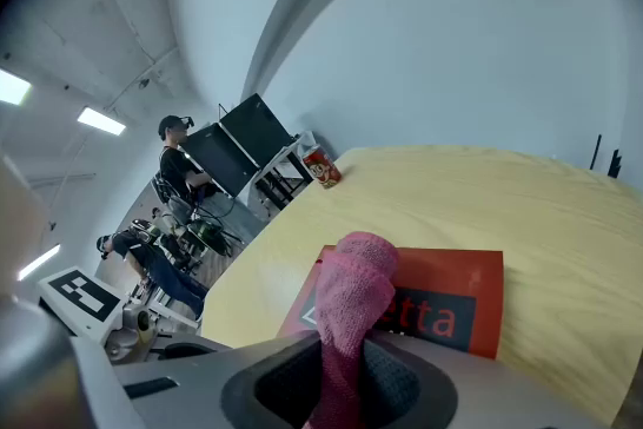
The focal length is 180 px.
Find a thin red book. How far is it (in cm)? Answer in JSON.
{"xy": [446, 301], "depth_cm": 9.9}
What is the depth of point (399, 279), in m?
0.128
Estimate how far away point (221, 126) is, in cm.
98.7
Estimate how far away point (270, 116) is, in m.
1.155
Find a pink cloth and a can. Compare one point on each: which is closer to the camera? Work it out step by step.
Pink cloth: pixel (355, 291), depth ≈ 9.4 cm
Can: pixel (316, 159), depth ≈ 34.2 cm
Comparison: 9.4 < 34.2
Answer: pink cloth
